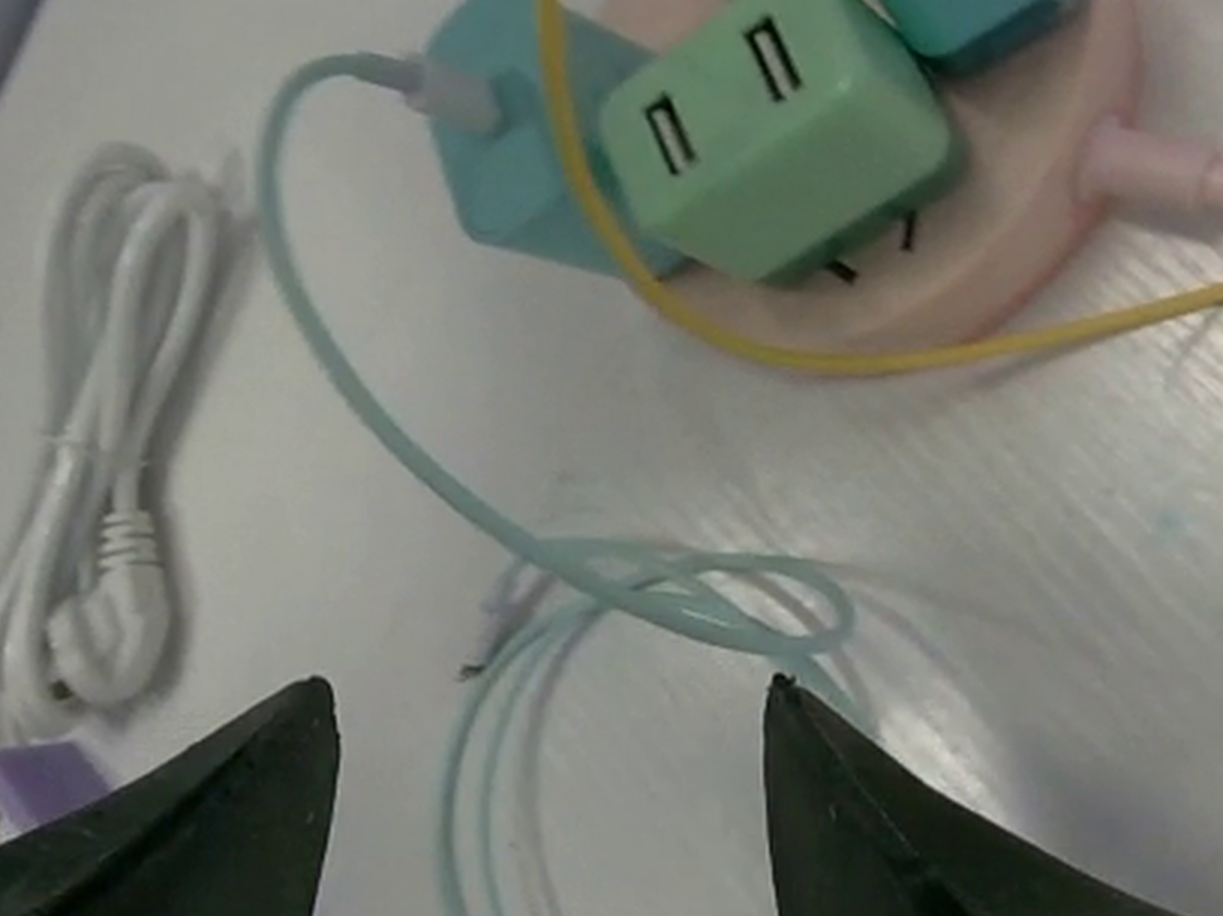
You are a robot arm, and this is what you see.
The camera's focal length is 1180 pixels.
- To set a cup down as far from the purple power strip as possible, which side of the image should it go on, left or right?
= right
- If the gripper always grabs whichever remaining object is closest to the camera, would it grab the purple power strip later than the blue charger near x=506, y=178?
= yes
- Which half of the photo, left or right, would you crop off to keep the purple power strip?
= right
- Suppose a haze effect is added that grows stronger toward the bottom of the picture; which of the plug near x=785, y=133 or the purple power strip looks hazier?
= the purple power strip
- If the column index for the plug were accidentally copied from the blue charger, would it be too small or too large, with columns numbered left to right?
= too small
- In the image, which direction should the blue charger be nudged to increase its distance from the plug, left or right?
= left
